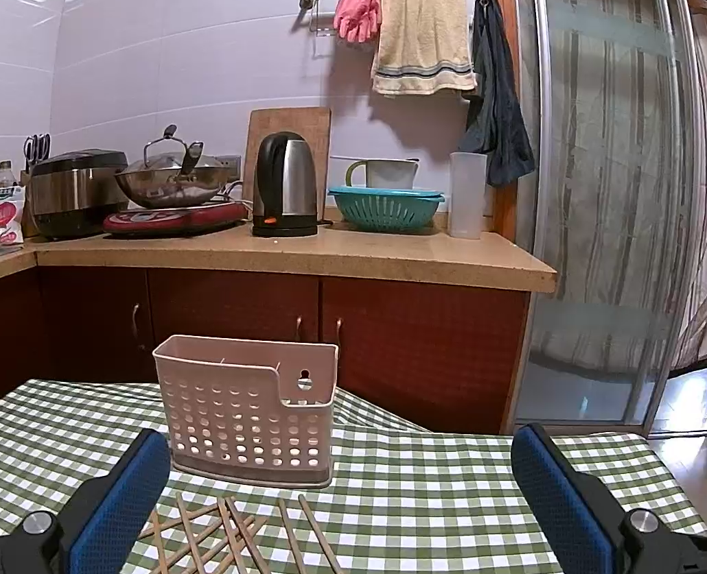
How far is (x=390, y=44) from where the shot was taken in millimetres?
1053

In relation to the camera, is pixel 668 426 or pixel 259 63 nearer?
pixel 259 63

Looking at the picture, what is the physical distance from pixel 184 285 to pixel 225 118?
2.339ft

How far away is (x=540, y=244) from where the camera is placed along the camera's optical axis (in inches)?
50.67

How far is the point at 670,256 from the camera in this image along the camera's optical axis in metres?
1.279

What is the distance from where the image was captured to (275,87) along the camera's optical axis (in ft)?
3.927

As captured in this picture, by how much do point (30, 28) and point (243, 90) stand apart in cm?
101.5

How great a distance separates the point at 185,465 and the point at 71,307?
0.648 meters

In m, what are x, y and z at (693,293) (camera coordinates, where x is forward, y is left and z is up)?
(1.325, -1.409, 0.005)

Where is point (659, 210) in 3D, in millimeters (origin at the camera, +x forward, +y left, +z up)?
(1327, -1211, 323)

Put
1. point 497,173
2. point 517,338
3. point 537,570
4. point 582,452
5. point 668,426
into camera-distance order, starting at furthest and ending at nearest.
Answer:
1. point 668,426
2. point 497,173
3. point 517,338
4. point 582,452
5. point 537,570

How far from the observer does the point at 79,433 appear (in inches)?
17.81

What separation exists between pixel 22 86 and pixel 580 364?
8.098 ft

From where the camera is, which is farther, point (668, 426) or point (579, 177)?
point (668, 426)

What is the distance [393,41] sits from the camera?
41.30 inches

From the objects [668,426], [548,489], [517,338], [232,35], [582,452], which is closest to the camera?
[548,489]

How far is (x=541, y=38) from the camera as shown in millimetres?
1118

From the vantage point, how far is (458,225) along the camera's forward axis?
1.006 meters

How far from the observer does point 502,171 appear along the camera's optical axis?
1.074 meters

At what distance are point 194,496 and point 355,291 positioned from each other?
44.3cm

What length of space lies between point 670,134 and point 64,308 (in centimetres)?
205.7

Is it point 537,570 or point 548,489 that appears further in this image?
point 537,570

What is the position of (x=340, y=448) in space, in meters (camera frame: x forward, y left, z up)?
(0.484, 0.015, -0.195)
